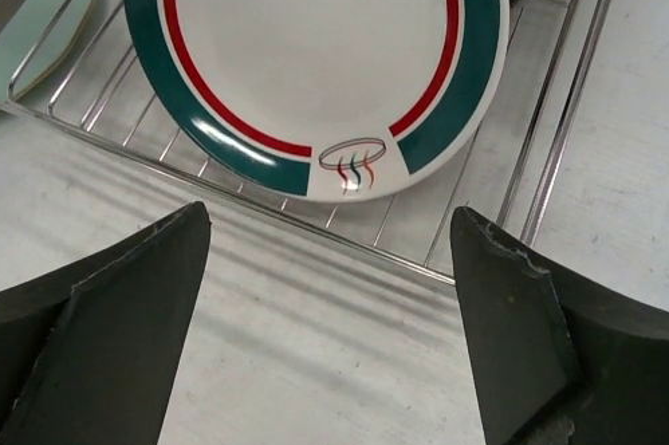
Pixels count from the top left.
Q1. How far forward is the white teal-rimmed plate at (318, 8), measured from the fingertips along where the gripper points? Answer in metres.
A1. 0.152m

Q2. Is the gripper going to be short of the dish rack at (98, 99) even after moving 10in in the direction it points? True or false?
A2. false

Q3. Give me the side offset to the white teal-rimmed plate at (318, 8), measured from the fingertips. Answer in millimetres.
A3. left: 11mm

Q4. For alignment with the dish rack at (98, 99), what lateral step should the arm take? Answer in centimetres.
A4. left: 18.3cm

